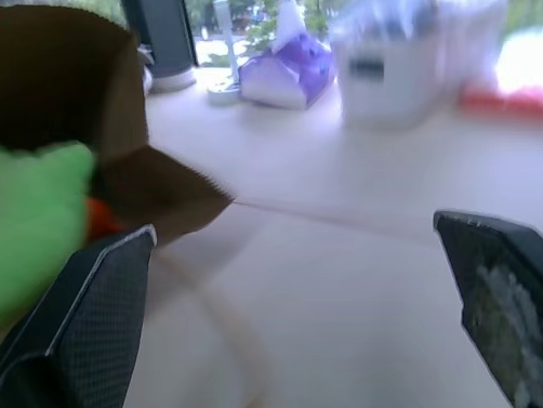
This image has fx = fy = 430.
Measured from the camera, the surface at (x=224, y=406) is 7 inches away.
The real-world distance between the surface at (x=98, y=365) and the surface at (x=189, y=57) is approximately 29 inches.
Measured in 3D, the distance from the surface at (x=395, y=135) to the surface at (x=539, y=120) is 5 inches.
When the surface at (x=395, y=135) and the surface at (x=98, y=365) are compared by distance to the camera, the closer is the surface at (x=98, y=365).
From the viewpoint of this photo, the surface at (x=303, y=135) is 16 inches away.
